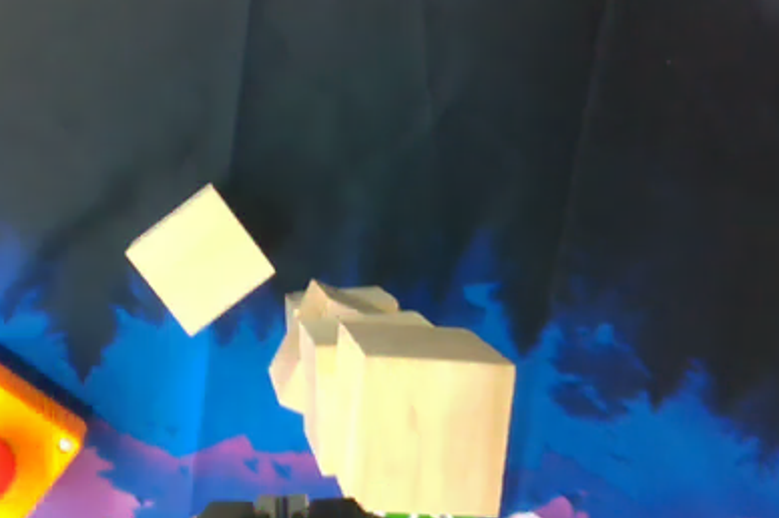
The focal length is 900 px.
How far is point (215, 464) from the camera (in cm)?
57.6
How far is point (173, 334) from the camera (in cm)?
56.2
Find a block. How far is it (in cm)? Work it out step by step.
Location: (197, 257)
Edges: (157, 292), (244, 227)
Span in the image = sqrt((244 - 157)^2 + (292 - 227)^2) = 109 px
True span: about 5.9 cm
Distance from the camera = focal length * true span / span in the image = 900 * 5.9 / 109 = 48.7 cm
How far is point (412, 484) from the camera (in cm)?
33.6
